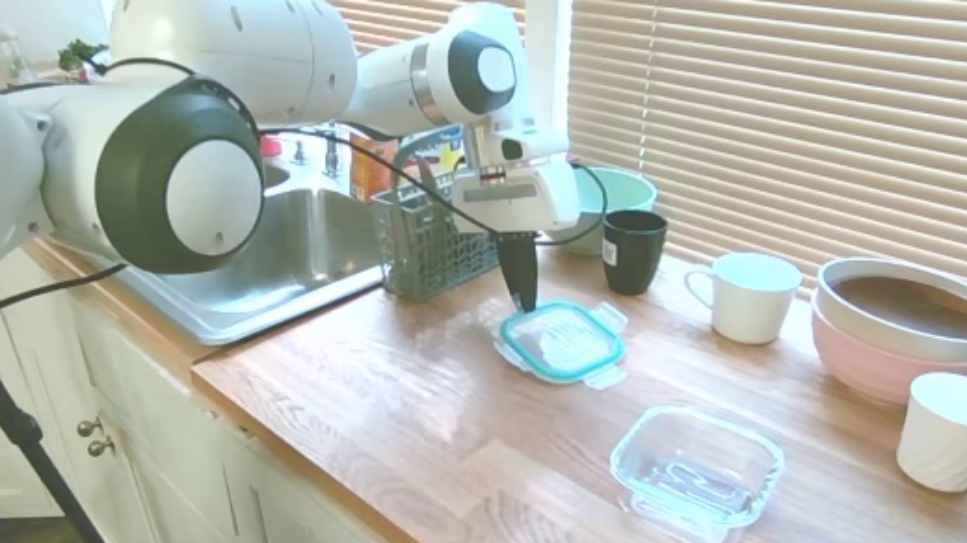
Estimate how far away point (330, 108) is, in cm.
56.9
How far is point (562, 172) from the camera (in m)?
0.79
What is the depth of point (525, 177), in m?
0.81
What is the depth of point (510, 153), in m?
0.80
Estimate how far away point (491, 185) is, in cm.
86.4
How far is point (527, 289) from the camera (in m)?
0.88
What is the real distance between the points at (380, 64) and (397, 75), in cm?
2.9
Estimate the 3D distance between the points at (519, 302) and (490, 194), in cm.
13.5
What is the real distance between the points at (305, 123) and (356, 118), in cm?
20.3
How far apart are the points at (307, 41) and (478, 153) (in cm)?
32.2
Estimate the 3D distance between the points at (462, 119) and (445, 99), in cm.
3.3
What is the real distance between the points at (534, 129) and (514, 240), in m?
0.13
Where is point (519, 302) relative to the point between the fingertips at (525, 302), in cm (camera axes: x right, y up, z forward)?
-0.7, 0.0, -0.9
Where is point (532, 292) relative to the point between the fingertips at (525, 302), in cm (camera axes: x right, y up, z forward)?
0.9, 1.1, -0.9
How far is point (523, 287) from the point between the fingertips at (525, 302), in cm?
2.7
